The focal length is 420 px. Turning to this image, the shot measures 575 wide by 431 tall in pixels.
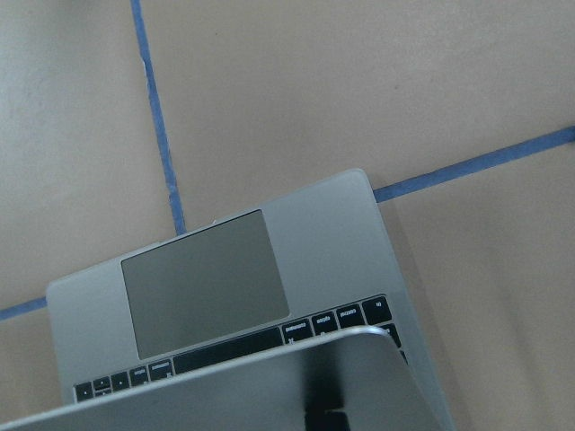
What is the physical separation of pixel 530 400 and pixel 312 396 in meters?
0.190

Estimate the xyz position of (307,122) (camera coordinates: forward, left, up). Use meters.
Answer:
(0.334, -0.015, 0.074)

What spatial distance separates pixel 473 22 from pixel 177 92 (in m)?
0.250

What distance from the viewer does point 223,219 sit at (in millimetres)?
335

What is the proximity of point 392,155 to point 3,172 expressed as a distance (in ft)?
1.300

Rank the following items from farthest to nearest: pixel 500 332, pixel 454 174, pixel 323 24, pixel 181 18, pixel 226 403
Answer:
pixel 181 18
pixel 323 24
pixel 454 174
pixel 500 332
pixel 226 403

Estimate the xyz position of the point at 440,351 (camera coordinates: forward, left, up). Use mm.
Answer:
(278, -102, -92)

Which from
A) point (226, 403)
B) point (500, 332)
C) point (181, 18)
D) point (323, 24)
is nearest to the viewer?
point (226, 403)

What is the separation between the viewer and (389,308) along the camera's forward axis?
11.18 inches

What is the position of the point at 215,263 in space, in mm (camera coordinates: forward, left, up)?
(332, 59, -39)

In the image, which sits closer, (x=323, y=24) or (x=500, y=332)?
(x=500, y=332)

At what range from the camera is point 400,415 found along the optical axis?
0.156 meters

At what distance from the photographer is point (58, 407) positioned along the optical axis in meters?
0.370

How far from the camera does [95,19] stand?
424 mm

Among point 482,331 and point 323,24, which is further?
point 323,24

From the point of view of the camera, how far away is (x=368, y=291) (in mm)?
290

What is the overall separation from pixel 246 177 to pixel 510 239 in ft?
0.656

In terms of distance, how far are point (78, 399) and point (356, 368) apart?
12.50 inches

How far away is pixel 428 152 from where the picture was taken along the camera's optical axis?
0.301m

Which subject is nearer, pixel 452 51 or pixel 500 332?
pixel 500 332

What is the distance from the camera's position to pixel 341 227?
0.994 feet

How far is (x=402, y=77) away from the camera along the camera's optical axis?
0.315m

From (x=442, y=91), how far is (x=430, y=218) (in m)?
0.095
